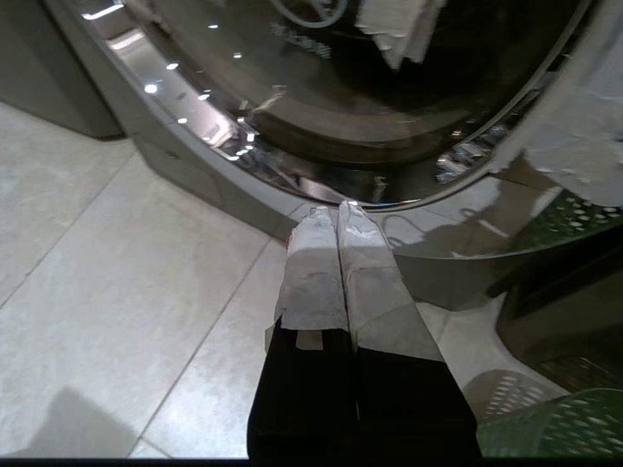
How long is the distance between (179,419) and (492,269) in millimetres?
497

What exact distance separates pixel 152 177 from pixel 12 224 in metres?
0.266

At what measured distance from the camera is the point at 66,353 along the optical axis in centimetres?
65.9

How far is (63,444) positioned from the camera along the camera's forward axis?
0.605m

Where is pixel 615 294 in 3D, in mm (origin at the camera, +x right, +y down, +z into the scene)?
(314, 63, 436)

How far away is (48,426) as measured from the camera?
24.20 inches

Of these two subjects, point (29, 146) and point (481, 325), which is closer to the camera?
point (481, 325)

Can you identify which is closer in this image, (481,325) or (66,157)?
(481,325)

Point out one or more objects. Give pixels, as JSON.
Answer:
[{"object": "chrome ring", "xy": [283, 176]}]

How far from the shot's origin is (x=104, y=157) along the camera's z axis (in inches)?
31.84

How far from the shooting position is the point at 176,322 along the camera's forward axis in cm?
68.4

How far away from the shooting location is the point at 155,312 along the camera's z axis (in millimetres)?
689

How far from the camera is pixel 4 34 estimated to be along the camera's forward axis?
59.8cm

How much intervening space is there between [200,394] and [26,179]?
1.770 feet

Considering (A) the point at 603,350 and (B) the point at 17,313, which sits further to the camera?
(B) the point at 17,313

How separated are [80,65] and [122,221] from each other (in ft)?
0.880

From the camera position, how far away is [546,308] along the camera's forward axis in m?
0.533

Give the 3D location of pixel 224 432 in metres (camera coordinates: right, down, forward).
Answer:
(-0.131, 0.298, 0.619)
